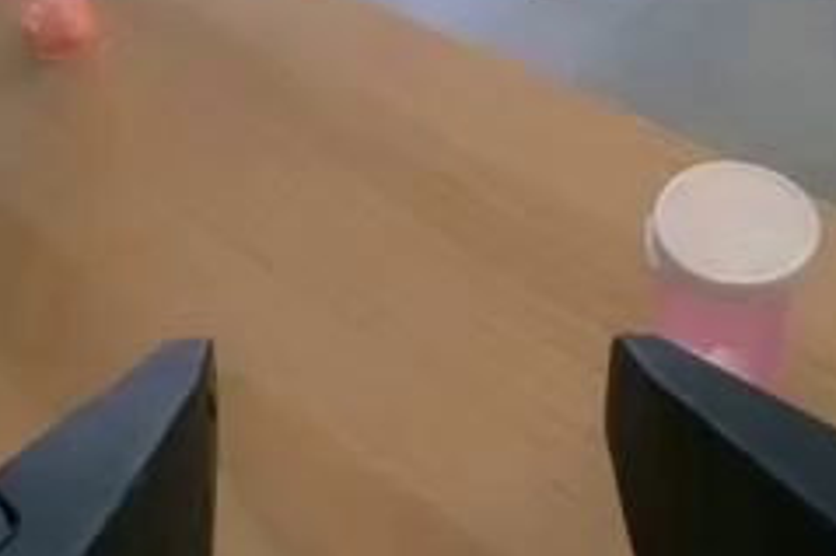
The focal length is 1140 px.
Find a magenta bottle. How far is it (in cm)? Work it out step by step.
Position in the image: (729, 267)
Opposite edges: (643, 239), (794, 285)
Apparent size = sqrt((794 - 643)^2 + (285 - 239)^2) = 158 px
Actual size: about 2.5 cm
Distance from the camera = focal length * actual size / apparent size = 1140 * 2.5 / 158 = 18.0 cm
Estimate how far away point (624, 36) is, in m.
1.725
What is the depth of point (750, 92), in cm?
160.8
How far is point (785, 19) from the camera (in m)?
1.693
